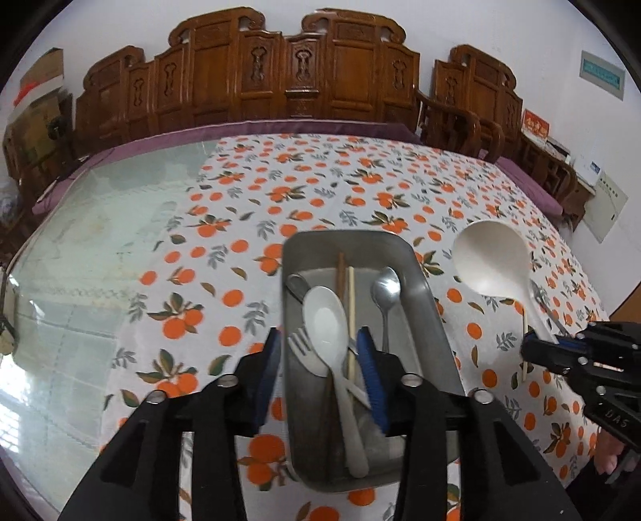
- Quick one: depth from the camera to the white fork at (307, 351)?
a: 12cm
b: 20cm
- b
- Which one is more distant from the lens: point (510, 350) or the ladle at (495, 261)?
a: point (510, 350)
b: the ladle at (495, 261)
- a
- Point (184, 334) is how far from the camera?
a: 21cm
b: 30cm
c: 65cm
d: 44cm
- a
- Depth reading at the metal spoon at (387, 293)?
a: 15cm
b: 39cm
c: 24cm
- c
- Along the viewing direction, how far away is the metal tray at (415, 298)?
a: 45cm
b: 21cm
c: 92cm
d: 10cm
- b
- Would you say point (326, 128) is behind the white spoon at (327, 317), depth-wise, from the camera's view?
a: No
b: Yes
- b
